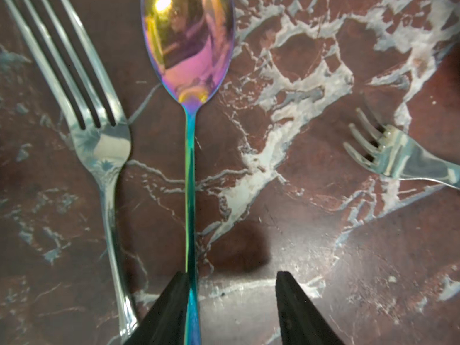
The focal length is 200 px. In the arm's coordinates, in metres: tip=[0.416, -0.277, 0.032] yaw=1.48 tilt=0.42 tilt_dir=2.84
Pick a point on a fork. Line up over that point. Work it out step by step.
Fork: pixel (401, 161)
Where the gripper would land: (229, 265)
Offset right in the picture ~ 0.094 m
Offset up in the picture ~ 0.053 m
Picture right, in the arm's axes = (cos(yaw), sin(yaw)) = (cos(1.48), sin(1.48)) = (0.091, 0.996)
Picture up, in the arm's axes = (-sin(yaw), cos(yaw)) = (-0.996, 0.091)
Move = offset right * picture right + offset up * picture up = 0.094 * (0.091, 0.996) + 0.053 * (-0.996, 0.091) = (-0.044, 0.098) m
Goal = tip + move = (0.416, -0.277) + (-0.044, 0.098) = (0.372, -0.179) m
Distance to move = sqrt((-0.044)**2 + 0.098**2) = 0.107 m
Lined up before moving (within 0.02 m)? 0.107 >= 0.02, so no
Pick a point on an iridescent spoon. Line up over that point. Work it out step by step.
Iridescent spoon: pixel (188, 21)
Where the gripper would land: (229, 265)
Offset right in the picture ~ -0.019 m
Offset up in the picture ~ 0.108 m
Picture right, in the arm's axes = (cos(yaw), sin(yaw)) = (cos(1.48), sin(1.48)) = (0.091, 0.996)
Picture up, in the arm's axes = (-sin(yaw), cos(yaw)) = (-0.996, 0.091)
Move = offset right * picture right + offset up * picture up = -0.019 * (0.091, 0.996) + 0.108 * (-0.996, 0.091) = (-0.109, -0.009) m
Goal = tip + move = (0.416, -0.277) + (-0.109, -0.009) = (0.307, -0.286) m
Distance to move = sqrt((-0.109)**2 + (-0.009)**2) = 0.109 m
Lined up before moving (within 0.02 m)? 0.109 >= 0.02, so no
